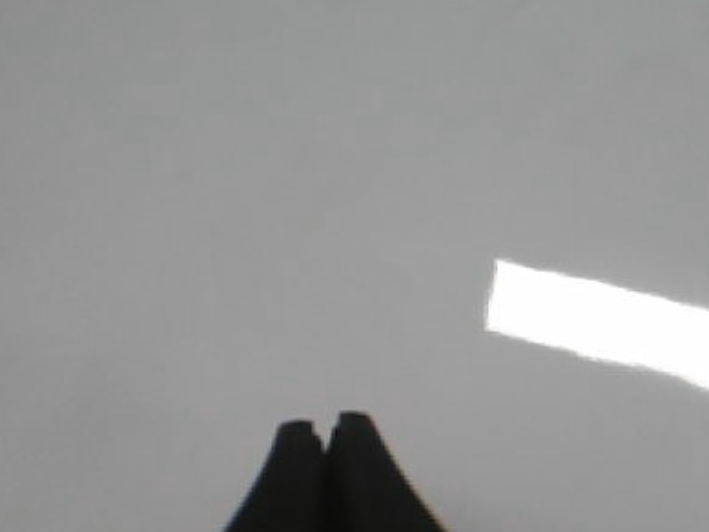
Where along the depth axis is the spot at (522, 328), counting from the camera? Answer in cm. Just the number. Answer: 24.0
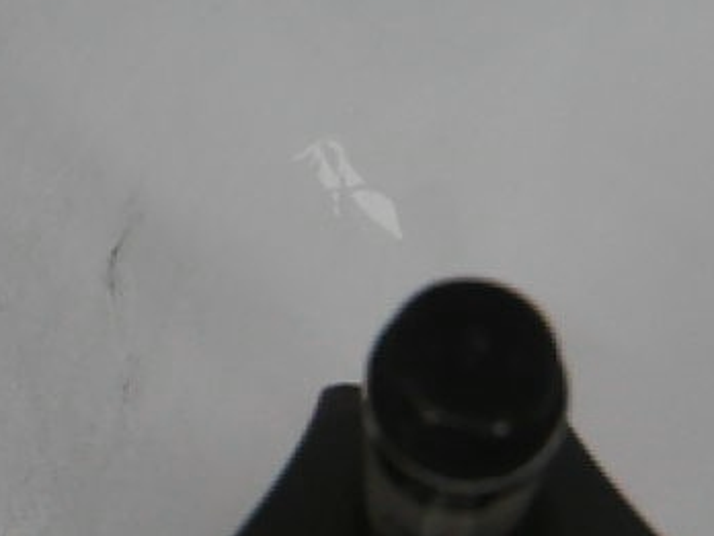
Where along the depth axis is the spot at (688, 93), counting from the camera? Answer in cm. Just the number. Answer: 21.0
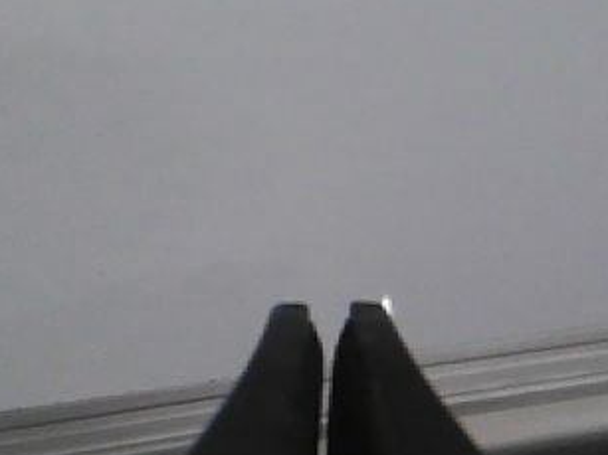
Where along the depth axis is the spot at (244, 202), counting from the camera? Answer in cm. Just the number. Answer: 16.5
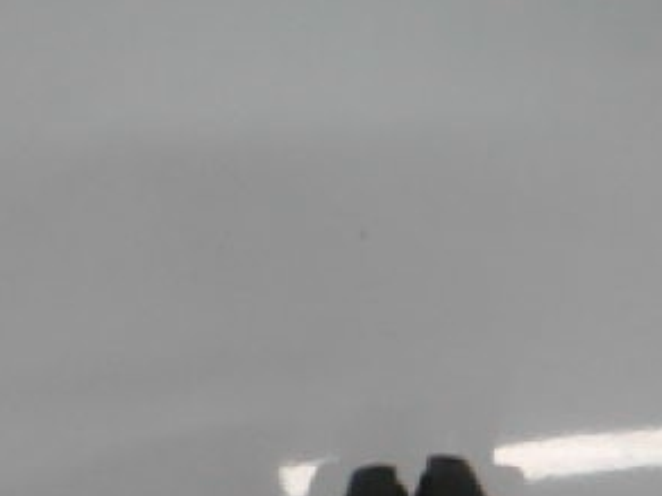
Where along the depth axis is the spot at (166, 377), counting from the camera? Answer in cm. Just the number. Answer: 24.5
